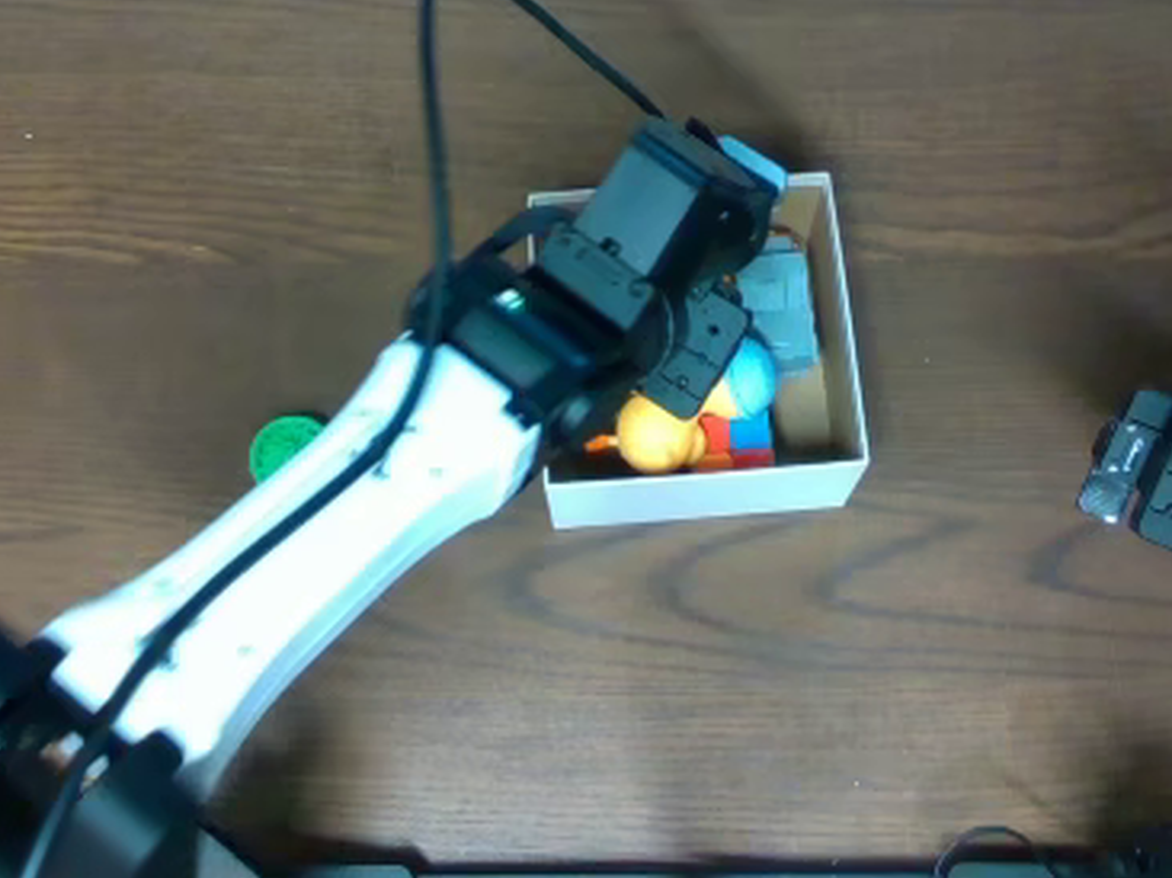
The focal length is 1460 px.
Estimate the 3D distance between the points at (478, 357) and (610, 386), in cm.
5.3
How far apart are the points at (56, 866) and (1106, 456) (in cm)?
50.3
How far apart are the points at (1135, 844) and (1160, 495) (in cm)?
18.2
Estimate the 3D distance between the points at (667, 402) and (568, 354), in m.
0.183
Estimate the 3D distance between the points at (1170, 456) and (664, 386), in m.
0.238
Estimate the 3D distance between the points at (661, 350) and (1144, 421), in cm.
23.7
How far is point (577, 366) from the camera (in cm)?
53.8
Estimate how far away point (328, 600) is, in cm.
46.4
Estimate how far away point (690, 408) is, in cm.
71.3
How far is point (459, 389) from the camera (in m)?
0.519
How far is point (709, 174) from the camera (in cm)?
57.2
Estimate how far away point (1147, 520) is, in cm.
68.0
